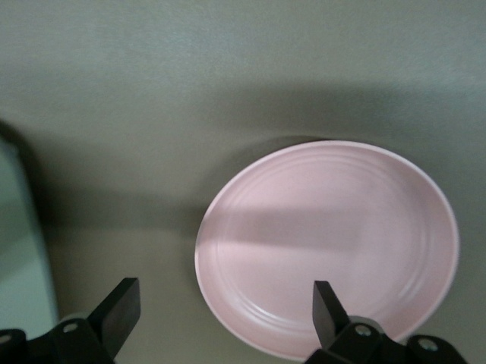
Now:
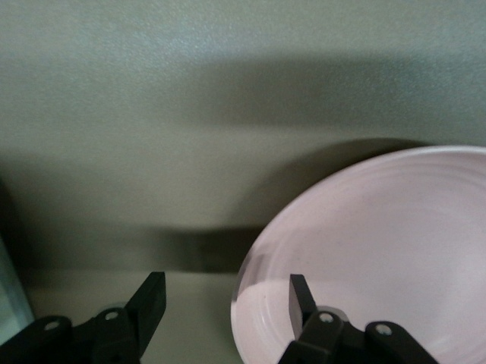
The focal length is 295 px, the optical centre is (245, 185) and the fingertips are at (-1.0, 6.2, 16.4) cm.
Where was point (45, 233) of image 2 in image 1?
[64, 196]
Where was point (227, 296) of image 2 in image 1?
[192, 249]
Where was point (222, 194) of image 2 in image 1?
[193, 171]
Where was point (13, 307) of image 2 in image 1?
[37, 250]
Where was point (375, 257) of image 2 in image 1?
[303, 224]
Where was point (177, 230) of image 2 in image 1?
[157, 198]
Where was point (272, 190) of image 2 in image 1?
[229, 170]
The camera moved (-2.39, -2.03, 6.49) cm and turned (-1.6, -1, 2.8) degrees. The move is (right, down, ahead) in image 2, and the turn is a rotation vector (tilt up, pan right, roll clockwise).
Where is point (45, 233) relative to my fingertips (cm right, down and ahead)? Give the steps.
In image 1: (64, 196)
Lens distortion: small
With the camera's turn undone = (64, 196) rotated by (1.6, 1, -2.8) degrees = (72, 196)
Parallax in y = 196 - 233 = -37 px
Pixels from centre = 196 - 185 = 11 px
Depth = (focal length * move down - pixels from centre * move ahead) / parallax = (295 * (-2.03) - 11 * 6.49) / (-37) = (-598.85 - 71.39) / (-37) = -670.24 / (-37) = 18.1 cm
Right of the camera = (x - centre x) * depth / focal length = (45 - 245) * 18.1 / 295 = -12.3 cm
Down from the camera = (y - centre y) * depth / focal length = (233 - 185) * 18.1 / 295 = 2.9 cm
Offset = (right, down, depth) - fingertips = (-12.3, 2.9, 18.1) - (-1.0, 6.2, 16.4) = (-11.3, -3.3, 1.7) cm
Between the fingers? no
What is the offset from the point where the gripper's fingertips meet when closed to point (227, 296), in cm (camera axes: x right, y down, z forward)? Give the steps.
In image 1: (192, 249)
Lens distortion: small
With the camera's turn undone = (192, 249) rotated by (1.6, 1, -2.8) degrees = (201, 243)
Parallax in y = 243 - 296 = -53 px
Pixels from centre = 243 - 185 = 58 px
Depth = (focal length * move down - pixels from centre * move ahead) / parallax = (295 * (-2.03) - 58 * 6.49) / (-53) = (-598.85 - 376.42) / (-53) = -975.27 / (-53) = 18.4 cm
Right of the camera = (x - centre x) * depth / focal length = (227 - 245) * 18.4 / 295 = -1.1 cm
Down from the camera = (y - centre y) * depth / focal length = (296 - 185) * 18.4 / 295 = 6.9 cm
Offset = (right, down, depth) - fingertips = (-1.1, 6.9, 18.4) - (-1.0, 6.2, 16.4) = (-0.1, 0.7, 2.0) cm
Between the fingers? no
